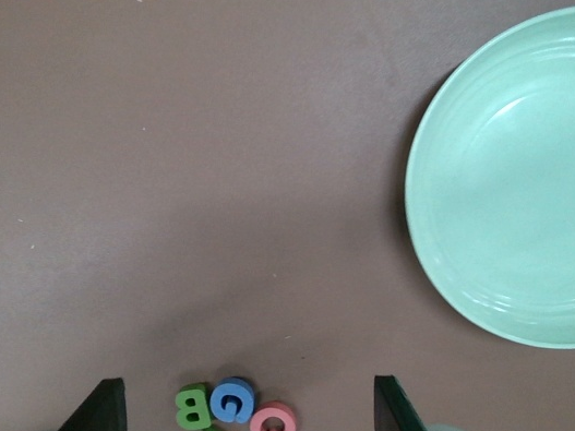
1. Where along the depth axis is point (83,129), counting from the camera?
Point (83,129) sits about 28.5 cm away.
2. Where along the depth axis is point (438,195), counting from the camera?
Point (438,195) sits about 27.1 cm away.
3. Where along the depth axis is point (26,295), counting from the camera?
Point (26,295) sits about 30.1 cm away.
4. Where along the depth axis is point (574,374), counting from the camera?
Point (574,374) sits about 28.7 cm away.
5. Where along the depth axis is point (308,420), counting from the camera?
Point (308,420) sits about 30.1 cm away.
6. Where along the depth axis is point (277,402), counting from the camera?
Point (277,402) sits about 30.1 cm away.
